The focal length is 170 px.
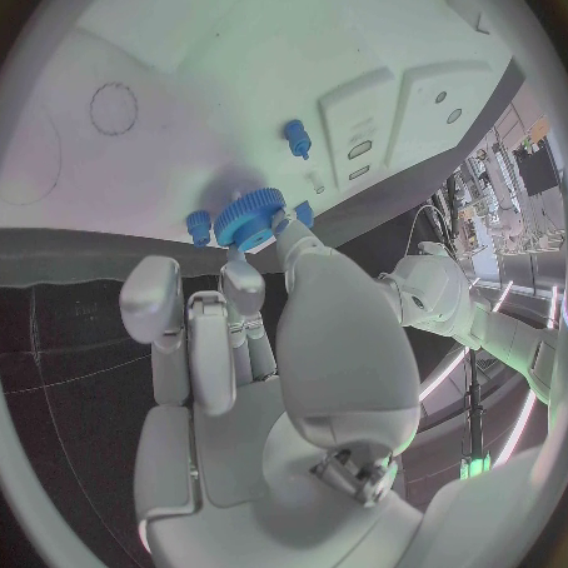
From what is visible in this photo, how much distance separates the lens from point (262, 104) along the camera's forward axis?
0.071 metres

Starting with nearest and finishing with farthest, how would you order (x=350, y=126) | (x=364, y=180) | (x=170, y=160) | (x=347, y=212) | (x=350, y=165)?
(x=170, y=160) < (x=350, y=126) < (x=350, y=165) < (x=364, y=180) < (x=347, y=212)

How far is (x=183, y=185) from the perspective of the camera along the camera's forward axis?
3.83 inches

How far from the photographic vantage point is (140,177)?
0.071 meters

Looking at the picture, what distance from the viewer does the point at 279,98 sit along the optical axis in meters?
0.070

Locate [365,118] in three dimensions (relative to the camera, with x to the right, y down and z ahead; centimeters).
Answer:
(6.0, -9.5, 9.0)

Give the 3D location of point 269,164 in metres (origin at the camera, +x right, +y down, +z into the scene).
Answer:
(-0.011, -0.074, 0.118)

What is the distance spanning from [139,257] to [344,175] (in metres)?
0.234

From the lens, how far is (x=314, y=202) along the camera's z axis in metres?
0.207

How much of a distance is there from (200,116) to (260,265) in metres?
0.343

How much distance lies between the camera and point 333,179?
0.558ft

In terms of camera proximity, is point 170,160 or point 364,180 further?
point 364,180

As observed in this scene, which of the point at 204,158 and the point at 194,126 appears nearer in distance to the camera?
the point at 194,126

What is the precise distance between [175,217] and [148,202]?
31mm

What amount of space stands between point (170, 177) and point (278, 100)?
0.076 meters

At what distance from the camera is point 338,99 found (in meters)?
0.074

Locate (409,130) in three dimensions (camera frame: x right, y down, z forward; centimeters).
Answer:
(11.8, -11.4, 10.6)

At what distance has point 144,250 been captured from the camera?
141 mm

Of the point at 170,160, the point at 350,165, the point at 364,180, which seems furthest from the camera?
the point at 364,180

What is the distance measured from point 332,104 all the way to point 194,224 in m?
0.125

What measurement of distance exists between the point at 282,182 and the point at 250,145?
5.4 centimetres

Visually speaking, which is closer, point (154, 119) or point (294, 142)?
point (154, 119)

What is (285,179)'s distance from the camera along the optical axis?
0.473 feet
